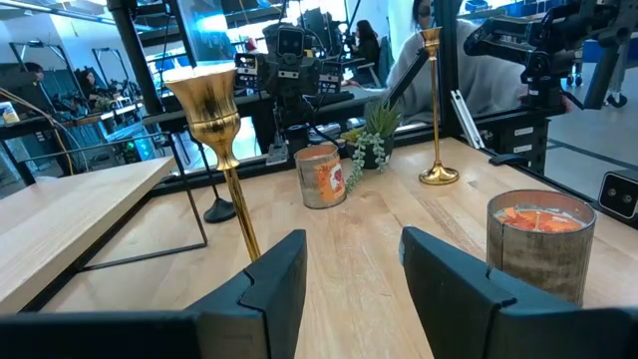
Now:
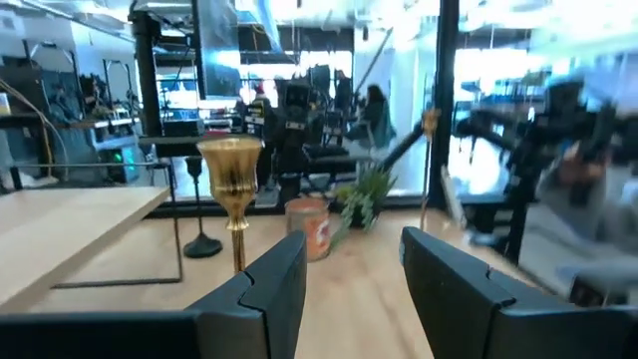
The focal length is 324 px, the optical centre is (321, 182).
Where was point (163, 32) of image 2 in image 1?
[140, 2]
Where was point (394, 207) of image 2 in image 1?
[406, 142]
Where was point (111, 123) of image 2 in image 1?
[115, 112]
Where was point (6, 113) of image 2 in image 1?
[15, 120]
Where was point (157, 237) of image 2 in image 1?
[176, 210]
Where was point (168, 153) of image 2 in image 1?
[172, 127]
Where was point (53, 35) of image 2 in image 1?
[37, 33]
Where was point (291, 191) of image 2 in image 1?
[300, 144]
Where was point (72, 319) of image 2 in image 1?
on the gripper
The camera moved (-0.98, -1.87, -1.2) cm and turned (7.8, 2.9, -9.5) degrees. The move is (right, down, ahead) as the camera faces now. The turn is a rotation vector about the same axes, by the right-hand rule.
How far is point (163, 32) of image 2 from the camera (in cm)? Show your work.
In image 1: (140, 2)
Lens distortion: small
Corrected for the turn = (140, 2) rotated by (-7.8, -2.9, 9.5) degrees = (159, 25)
Disparity in y = 25 - 32 = -7 px, too small to triangulate
Depth by eye ≈ 109.8 cm
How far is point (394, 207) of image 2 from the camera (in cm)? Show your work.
In image 1: (406, 142)
Lens distortion: small
Corrected for the turn = (406, 142) rotated by (-7.8, -2.9, 9.5) degrees = (390, 199)
Disparity in y = 199 - 207 = -8 px, too small to triangulate
Depth by eye ≈ 79.5 cm
